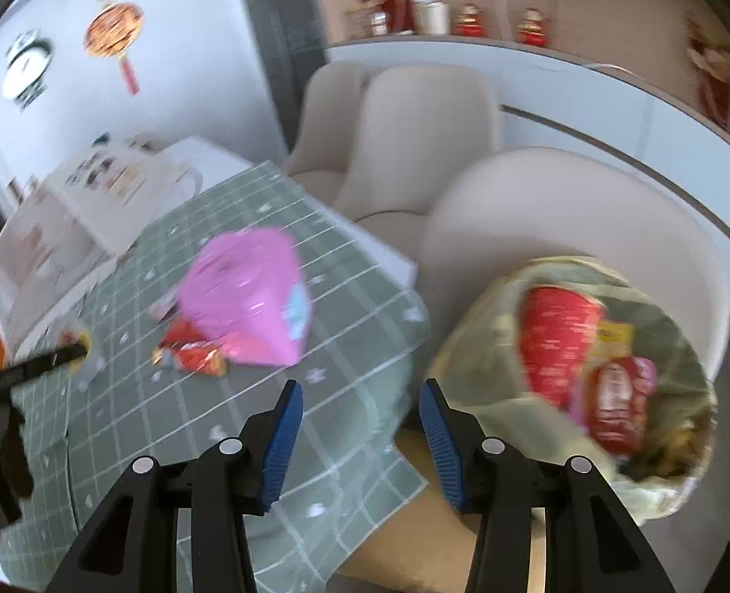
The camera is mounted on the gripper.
Q1. In terms of distance from the camera, by what margin does the point at (201, 362) exceed the pink tissue box at pixel (248, 294)?
(1) 6.1 cm
(2) 3.0 cm
(3) 1.4 cm
A1. (1)

Q2. farther from camera: the point at (457, 486) or the bag-lined trash bin at pixel (484, 339)?
(1) the bag-lined trash bin at pixel (484, 339)
(2) the point at (457, 486)
A2. (1)

Q3. Not the pixel distance, the real one: how far is the point at (201, 362) from the red cup at pixel (553, 339)?
(1) 28.7 cm
(2) 91.8 cm
(3) 16.0 cm
(4) 51.3 cm
A3. (1)

Q4. Looking at this photo, what's the depth of the red cup at pixel (553, 339)?
(1) 18.3 cm
(2) 50.7 cm
(3) 84.2 cm
(4) 30.5 cm
A4. (1)

Q5. How far back from the lens is the point at (214, 121)?
(1) 163.4 cm
(2) 107.1 cm
A5. (1)

